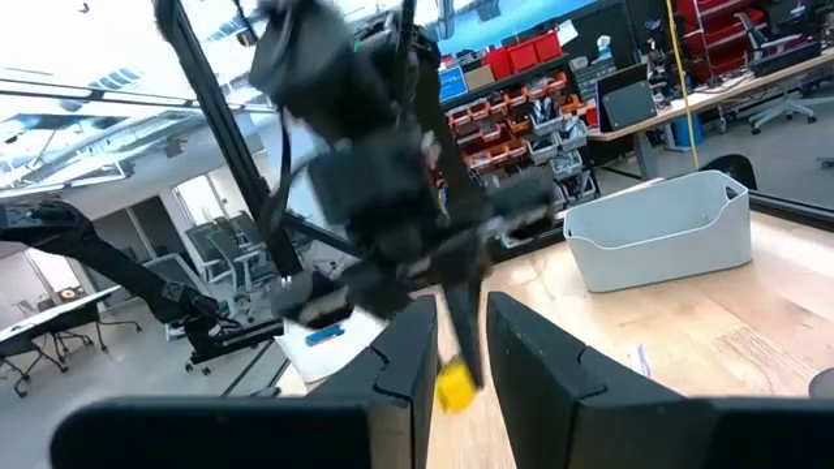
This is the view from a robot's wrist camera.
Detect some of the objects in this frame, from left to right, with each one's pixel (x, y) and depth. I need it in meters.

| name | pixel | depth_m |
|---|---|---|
| black office chair | [209, 253] | 3.996 |
| black office chair | [240, 261] | 3.997 |
| red plastic bin | [498, 60] | 2.196 |
| red plastic bin | [523, 56] | 2.168 |
| red plastic bin | [547, 47] | 2.137 |
| black monitor | [619, 80] | 2.077 |
| light gray plastic bin | [697, 223] | 0.563 |
| red tool cart | [713, 31] | 3.335 |
| red plastic bin | [722, 30] | 3.310 |

